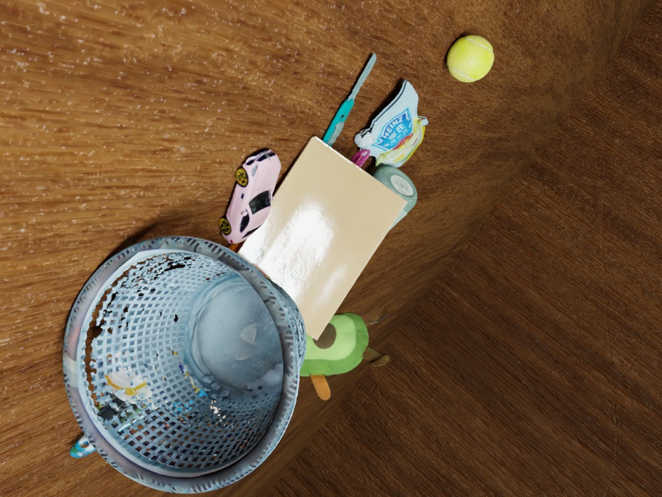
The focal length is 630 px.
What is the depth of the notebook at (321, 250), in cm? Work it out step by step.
Edges: (398, 194), (306, 334)
True size ≈ 20.4 cm
Size in the image = √((398 − 306)² + (334 − 194)²) = 168 px
Distance = focal length × true size ÷ size in the image = 630 × 20.4 ÷ 168 = 76.5 cm
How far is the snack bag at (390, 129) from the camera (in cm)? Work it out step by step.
Edges: (416, 92), (353, 162)
True size ≈ 13.7 cm
Size in the image = √((416 − 353)² + (162 − 92)²) = 94 px
Distance = focal length × true size ÷ size in the image = 630 × 13.7 ÷ 94 = 91.8 cm
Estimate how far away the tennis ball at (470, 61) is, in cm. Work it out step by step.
Edges: (446, 59), (494, 59)
True size ≈ 7.0 cm
Size in the image = 494 − 446 = 48 px
Distance = focal length × true size ÷ size in the image = 630 × 7.0 ÷ 48 = 91.9 cm
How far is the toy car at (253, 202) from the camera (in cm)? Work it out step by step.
Edges: (267, 148), (234, 244)
True size ≈ 11.2 cm
Size in the image = √((267 − 234)² + (244 − 148)²) = 102 px
Distance = focal length × true size ÷ size in the image = 630 × 11.2 ÷ 102 = 69.2 cm
